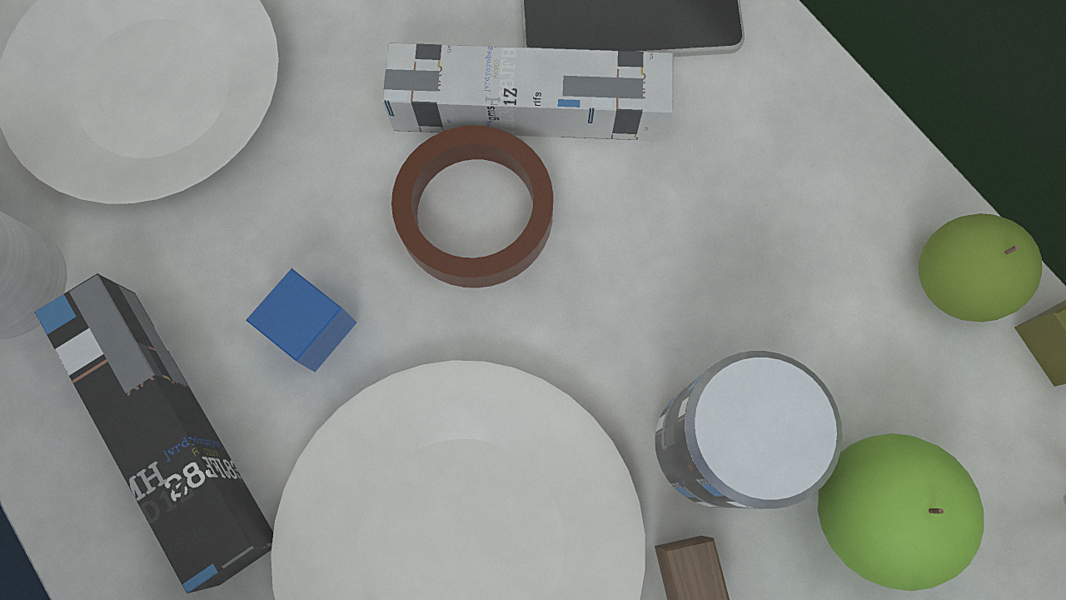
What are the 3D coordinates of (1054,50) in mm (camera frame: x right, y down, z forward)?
(401, -192, 605)

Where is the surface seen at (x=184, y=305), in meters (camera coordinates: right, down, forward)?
(-0.221, 0.003, 0.500)

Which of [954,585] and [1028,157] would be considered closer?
[954,585]

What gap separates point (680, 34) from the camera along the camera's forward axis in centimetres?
53.5

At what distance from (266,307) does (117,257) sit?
12.9 centimetres

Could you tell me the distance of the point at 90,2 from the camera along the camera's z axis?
1.769 feet

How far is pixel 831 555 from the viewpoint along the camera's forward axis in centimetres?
45.7

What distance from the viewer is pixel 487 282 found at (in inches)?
19.30

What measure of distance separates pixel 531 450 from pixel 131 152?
330mm

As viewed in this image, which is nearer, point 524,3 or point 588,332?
point 588,332

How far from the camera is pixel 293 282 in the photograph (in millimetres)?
461

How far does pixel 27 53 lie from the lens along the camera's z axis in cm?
52.5

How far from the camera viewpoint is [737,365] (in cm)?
37.5

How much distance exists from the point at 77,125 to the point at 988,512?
0.62 meters

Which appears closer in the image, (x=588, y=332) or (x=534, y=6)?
(x=588, y=332)

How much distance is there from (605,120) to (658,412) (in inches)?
7.30

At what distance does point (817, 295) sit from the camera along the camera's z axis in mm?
496

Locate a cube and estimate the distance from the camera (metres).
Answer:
(301, 321), 0.455 metres
